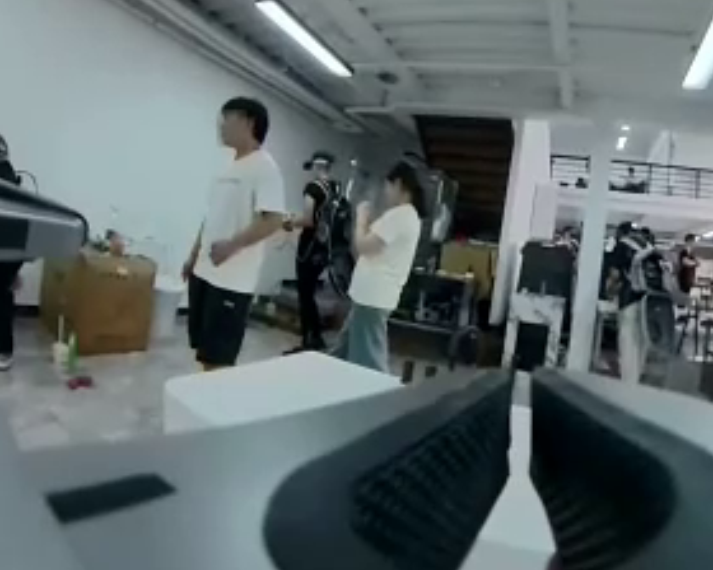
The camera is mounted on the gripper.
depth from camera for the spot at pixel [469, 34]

2.53 m

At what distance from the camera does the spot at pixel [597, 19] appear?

1.76 m

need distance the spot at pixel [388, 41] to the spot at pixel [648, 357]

3.42 m

